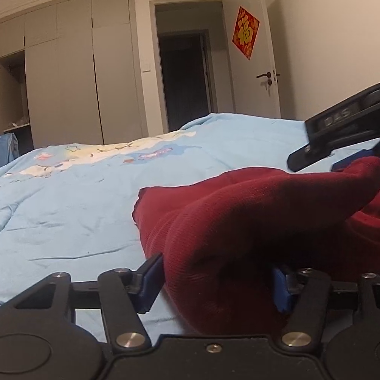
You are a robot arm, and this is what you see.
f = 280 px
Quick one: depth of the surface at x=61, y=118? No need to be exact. ~9 ft
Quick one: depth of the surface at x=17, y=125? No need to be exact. ~9 ft
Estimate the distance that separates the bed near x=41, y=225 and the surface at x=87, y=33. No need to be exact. ~9 ft
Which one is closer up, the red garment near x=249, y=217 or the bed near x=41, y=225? The red garment
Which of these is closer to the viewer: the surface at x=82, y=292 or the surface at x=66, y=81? The surface at x=82, y=292
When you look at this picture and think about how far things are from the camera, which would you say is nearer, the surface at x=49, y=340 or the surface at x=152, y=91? The surface at x=49, y=340
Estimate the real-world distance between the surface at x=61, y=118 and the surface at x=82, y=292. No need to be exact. ~10 ft
